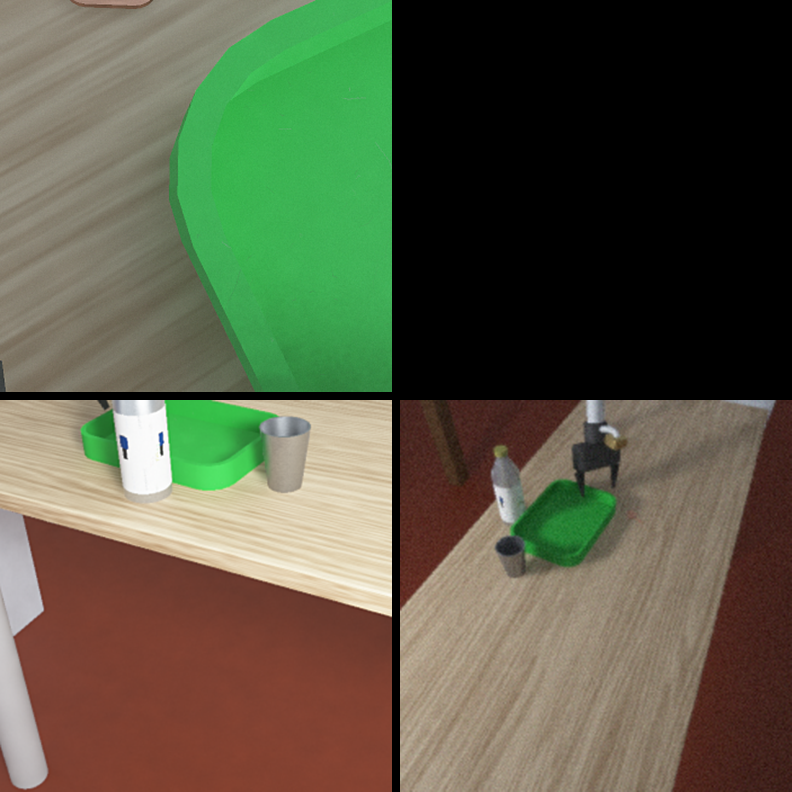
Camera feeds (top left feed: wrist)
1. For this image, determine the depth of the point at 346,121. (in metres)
around 0.178 metres
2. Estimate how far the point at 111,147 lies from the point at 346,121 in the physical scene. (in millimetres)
around 70 millimetres
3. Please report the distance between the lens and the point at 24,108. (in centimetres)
around 17.2 centimetres
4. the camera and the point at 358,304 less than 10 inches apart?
yes
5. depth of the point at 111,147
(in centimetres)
around 17.4 centimetres
